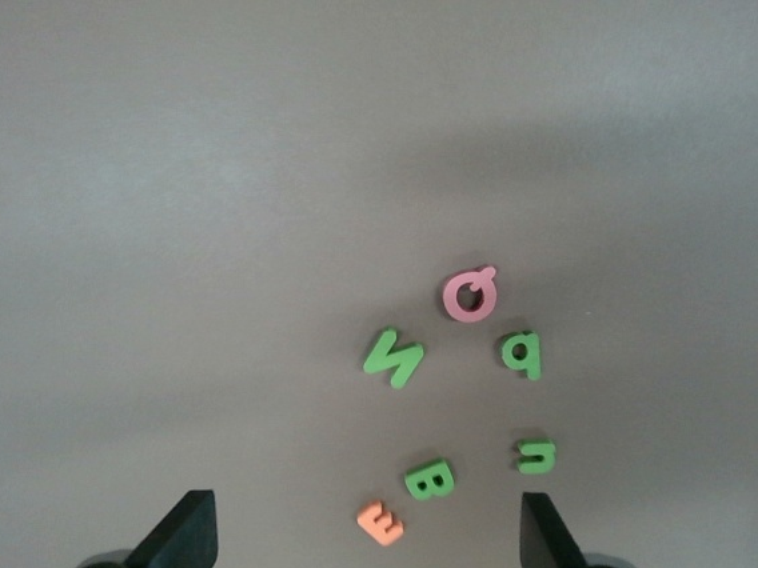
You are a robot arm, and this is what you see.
<question>side-to-side offset of the letters at (x=395, y=358) from fingertips</question>
<answer>Probably 7 mm right.</answer>
<question>What's the along-axis gap between the gripper tips and the letters at (x=395, y=358)?</question>
<answer>172 mm ahead.</answer>
<question>Going by the picture from the wrist, should the gripper shift up or shift down to point at the letters at (x=395, y=358)?</question>
<answer>Up, toward the letters at (x=395, y=358).</answer>
